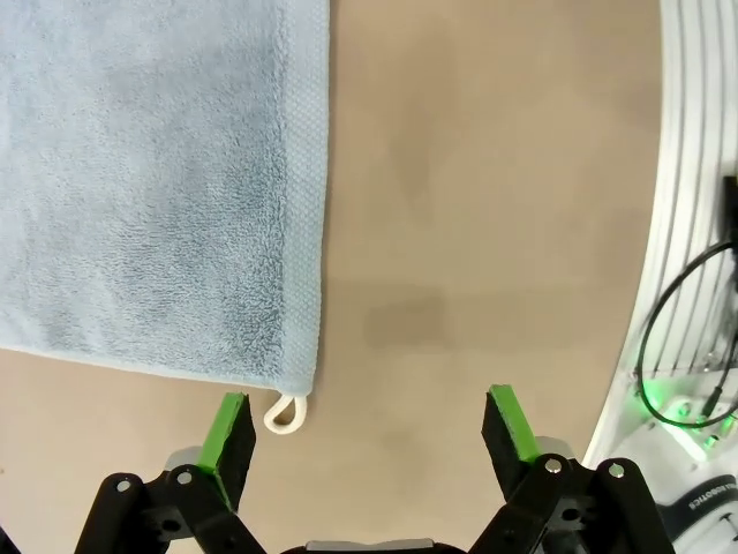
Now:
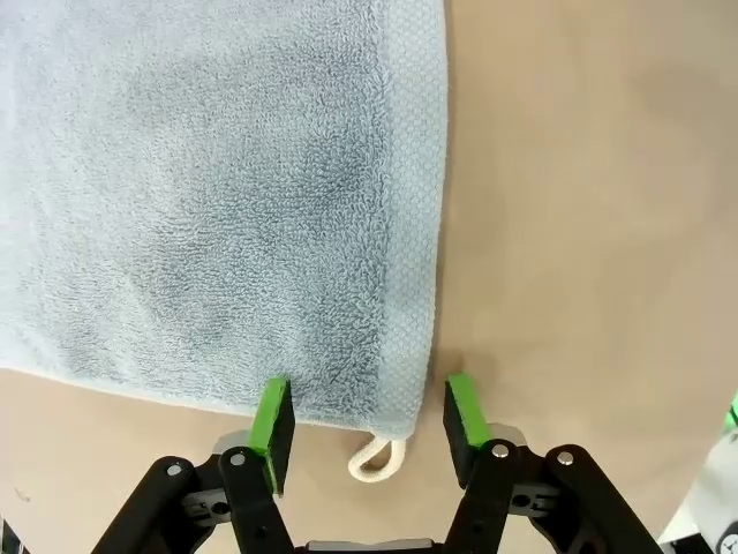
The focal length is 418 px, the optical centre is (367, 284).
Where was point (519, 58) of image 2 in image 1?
[382, 108]
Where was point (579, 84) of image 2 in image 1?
[431, 125]
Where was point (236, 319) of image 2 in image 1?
[177, 302]
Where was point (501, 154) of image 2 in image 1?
[365, 181]
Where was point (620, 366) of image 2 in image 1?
[478, 345]
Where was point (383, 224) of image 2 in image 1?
[279, 232]
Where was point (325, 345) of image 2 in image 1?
[240, 322]
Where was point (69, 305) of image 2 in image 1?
[51, 290]
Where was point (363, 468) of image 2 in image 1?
[275, 421]
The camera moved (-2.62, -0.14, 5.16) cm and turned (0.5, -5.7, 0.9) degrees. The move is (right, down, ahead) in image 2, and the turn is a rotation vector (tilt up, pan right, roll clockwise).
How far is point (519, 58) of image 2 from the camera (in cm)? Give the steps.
Match in image 1: (382, 108)
Lens distortion: too large to triangulate
Depth by eye ≈ 11.2 cm
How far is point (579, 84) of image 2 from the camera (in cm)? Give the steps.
Match in image 1: (431, 125)
Lens distortion: too large to triangulate
Depth by eye ≈ 11.2 cm
